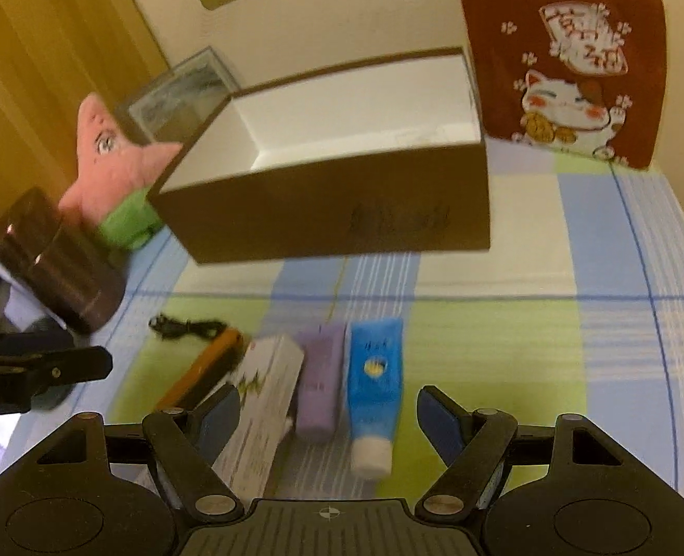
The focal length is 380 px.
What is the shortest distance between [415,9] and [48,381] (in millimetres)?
675

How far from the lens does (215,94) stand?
653mm

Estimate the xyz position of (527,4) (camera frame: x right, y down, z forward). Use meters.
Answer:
(0.195, -0.288, 0.297)

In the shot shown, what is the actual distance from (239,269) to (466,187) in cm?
26.6

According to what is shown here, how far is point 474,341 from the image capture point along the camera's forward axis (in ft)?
0.97

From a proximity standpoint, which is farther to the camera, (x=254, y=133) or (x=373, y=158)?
(x=254, y=133)

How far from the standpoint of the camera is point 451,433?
99 mm

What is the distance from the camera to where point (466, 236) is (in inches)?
13.41

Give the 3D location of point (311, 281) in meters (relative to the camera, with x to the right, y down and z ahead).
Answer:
(-0.031, 0.003, 0.391)

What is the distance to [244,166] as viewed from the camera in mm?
563

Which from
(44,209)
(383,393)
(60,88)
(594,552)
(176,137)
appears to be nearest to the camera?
(594,552)

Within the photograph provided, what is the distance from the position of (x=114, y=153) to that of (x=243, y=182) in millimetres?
291

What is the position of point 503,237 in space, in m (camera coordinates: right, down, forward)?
(0.157, -0.040, 0.354)

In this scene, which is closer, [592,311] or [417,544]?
[417,544]

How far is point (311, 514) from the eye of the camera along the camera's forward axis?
0.05 metres

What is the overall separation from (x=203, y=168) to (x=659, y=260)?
1.757ft

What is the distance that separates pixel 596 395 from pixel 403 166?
0.755 ft

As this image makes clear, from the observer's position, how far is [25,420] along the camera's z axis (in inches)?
14.80

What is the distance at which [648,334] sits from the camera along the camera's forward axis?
244mm

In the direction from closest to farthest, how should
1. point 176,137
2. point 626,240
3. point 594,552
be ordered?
1. point 594,552
2. point 626,240
3. point 176,137

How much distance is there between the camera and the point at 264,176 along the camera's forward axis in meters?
0.33

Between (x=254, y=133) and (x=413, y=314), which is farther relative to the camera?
(x=254, y=133)

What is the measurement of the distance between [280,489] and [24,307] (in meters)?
0.36
